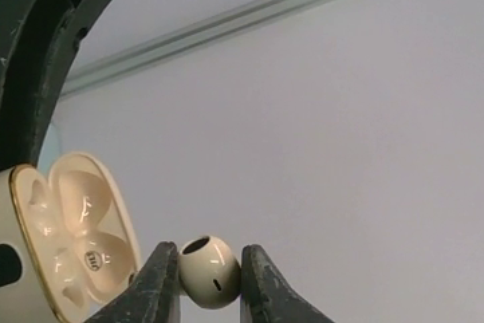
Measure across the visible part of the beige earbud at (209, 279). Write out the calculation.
Real span: about 1.8 cm
Endpoints: (209, 236), (209, 308)
Span in pixels = 308 - 236 = 72 px
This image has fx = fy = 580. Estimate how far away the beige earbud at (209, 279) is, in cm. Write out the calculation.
Distance = focal length * real span / span in pixels = 580 * 1.8 / 72 = 14.5 cm
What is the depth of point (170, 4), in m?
0.904
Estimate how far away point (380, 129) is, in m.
0.830
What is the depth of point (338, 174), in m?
0.826
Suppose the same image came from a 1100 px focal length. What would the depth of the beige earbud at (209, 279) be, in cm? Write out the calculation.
Distance = focal length * real span / span in pixels = 1100 * 1.8 / 72 = 27.5 cm
